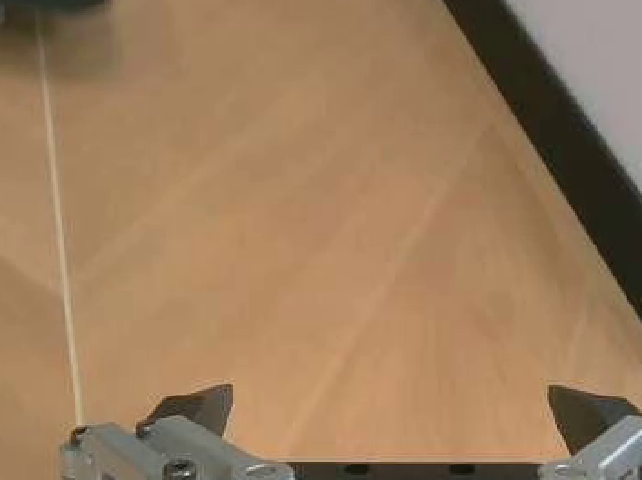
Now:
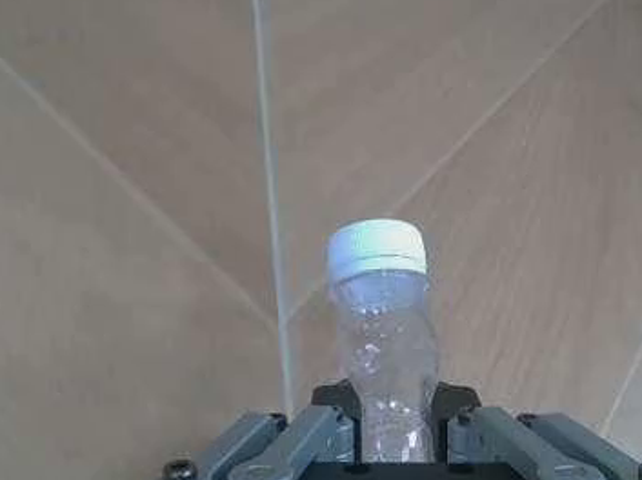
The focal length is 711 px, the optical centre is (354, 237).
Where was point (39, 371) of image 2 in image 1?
out of view
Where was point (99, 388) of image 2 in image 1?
out of view
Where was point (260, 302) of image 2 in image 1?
out of view
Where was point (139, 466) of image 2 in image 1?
out of view
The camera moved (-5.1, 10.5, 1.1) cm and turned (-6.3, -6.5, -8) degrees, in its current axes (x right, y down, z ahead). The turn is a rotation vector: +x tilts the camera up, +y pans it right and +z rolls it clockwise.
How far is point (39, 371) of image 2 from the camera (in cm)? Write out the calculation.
In image 1: out of view, so can't triangulate
Depth by eye ≈ 23.7 cm
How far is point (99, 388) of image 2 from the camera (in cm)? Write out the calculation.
In image 1: out of view, so can't triangulate
Depth by eye ≈ 24.3 cm
